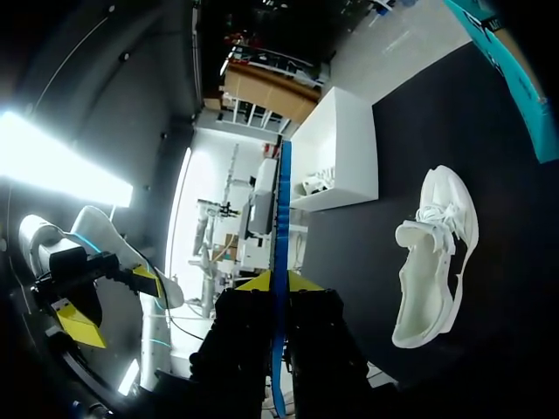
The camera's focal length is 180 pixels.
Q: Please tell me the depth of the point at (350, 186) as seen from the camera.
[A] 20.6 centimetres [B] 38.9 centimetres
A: B
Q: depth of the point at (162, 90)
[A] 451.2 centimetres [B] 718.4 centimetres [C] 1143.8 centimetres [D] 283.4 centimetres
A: D
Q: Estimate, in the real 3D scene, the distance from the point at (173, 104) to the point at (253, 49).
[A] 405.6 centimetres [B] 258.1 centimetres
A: B
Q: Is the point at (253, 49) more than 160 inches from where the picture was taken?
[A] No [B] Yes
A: A
